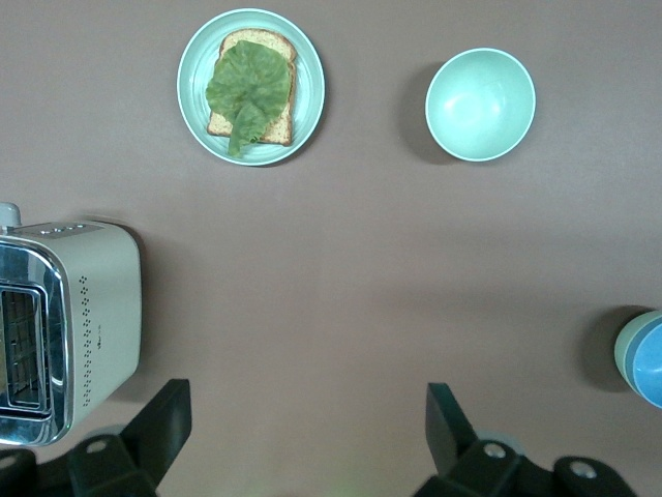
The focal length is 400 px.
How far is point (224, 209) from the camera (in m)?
0.588
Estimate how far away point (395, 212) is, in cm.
57.8
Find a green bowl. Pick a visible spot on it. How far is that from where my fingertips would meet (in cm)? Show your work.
Where the fingertips would meet: pixel (309, 404), depth: about 16.4 cm
Green bowl: pixel (481, 93), depth: about 53.3 cm
Forward = object depth - fingertip depth = 53.3 - 16.4 = 36.9 cm
Right of the fingertips: about 20.7 cm
Down from the fingertips: about -27.5 cm
Distance = sqrt(forward^2 + right^2 + down^2) = sqrt(36.9^2 + 20.7^2 + (-27.5)^2) = 50.5 cm
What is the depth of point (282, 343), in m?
0.622
